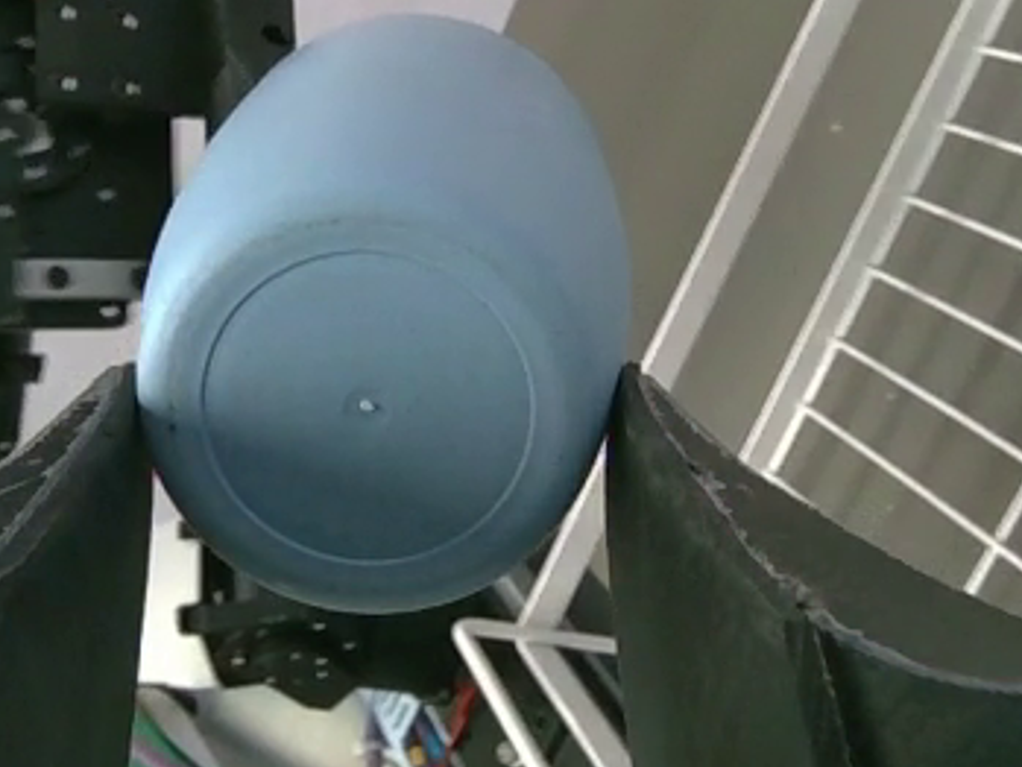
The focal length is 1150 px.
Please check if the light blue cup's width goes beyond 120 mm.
No.
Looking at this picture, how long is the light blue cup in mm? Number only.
81
